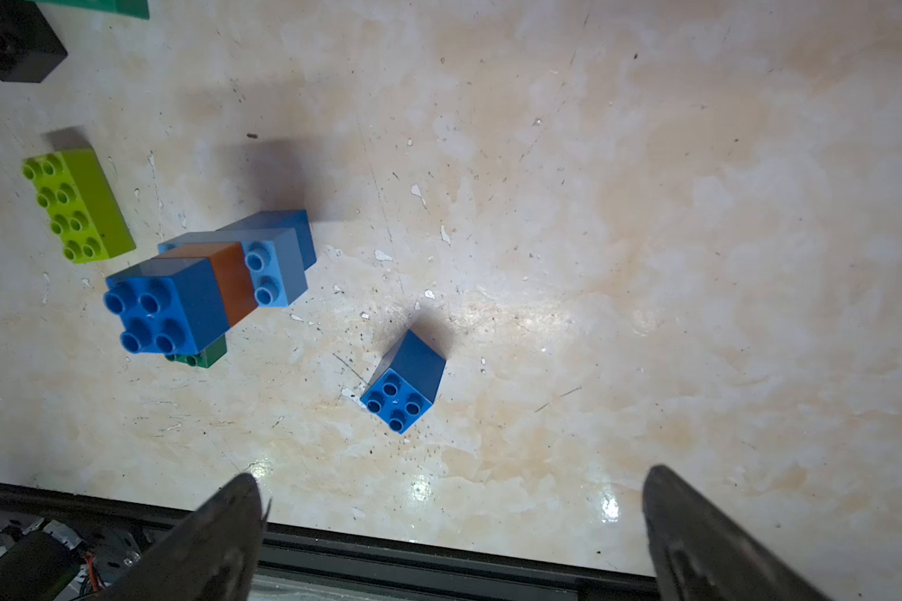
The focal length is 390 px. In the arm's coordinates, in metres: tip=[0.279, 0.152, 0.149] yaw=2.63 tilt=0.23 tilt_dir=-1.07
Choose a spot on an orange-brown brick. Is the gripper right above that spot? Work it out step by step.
Orange-brown brick: pixel (223, 253)
Spot straight below the gripper: (501, 281)
Gap right in the picture ≈ -0.115 m
Gap up in the picture ≈ 0.029 m
Picture right, in the arm's axes = (cos(yaw), sin(yaw)) = (cos(2.63), sin(2.63)) = (-0.872, 0.490)
Picture up, in the arm's axes = (-sin(yaw), cos(yaw)) = (-0.490, -0.872)
Move = gap right * picture right + gap up * picture up = -0.115 * (-0.872, 0.490) + 0.029 * (-0.490, -0.872) = (0.086, -0.082) m
Goal = tip + move = (0.279, 0.152) + (0.086, -0.082) = (0.365, 0.070) m
Length of the move = sqrt(0.086^2 + (-0.082)^2) = 0.119 m
Lined up (within 0.02 m)? 0.119 >= 0.02, so no
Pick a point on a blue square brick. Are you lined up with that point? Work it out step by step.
Blue square brick: pixel (273, 258)
Spot straight below the gripper: (501, 281)
Gap right in the picture ≈ -0.100 m
Gap up in the picture ≈ 0.024 m
Picture right, in the arm's axes = (cos(yaw), sin(yaw)) = (cos(2.63), sin(2.63)) = (-0.872, 0.490)
Picture up, in the arm's axes = (-sin(yaw), cos(yaw)) = (-0.490, -0.872)
Move = gap right * picture right + gap up * picture up = -0.100 * (-0.872, 0.490) + 0.024 * (-0.490, -0.872) = (0.075, -0.070) m
Goal = tip + move = (0.279, 0.152) + (0.075, -0.070) = (0.354, 0.082) m
Length of the move = sqrt(0.075^2 + (-0.070)^2) = 0.103 m
Lined up (within 0.02 m)? 0.103 >= 0.02, so no
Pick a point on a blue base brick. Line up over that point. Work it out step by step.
Blue base brick: pixel (400, 397)
Spot straight below the gripper: (501, 281)
Gap right in the picture ≈ -0.050 m
Gap up in the picture ≈ -0.056 m
Picture right, in the arm's axes = (cos(yaw), sin(yaw)) = (cos(2.63), sin(2.63)) = (-0.872, 0.490)
Picture up, in the arm's axes = (-sin(yaw), cos(yaw)) = (-0.490, -0.872)
Move = gap right * picture right + gap up * picture up = -0.050 * (-0.872, 0.490) + (-0.056) * (-0.490, -0.872) = (0.071, 0.024) m
Goal = tip + move = (0.279, 0.152) + (0.071, 0.024) = (0.350, 0.176) m
Length of the move = sqrt(0.071^2 + 0.024^2) = 0.075 m
Lined up to begin with (within 0.02 m)? 0.075 >= 0.02, so no
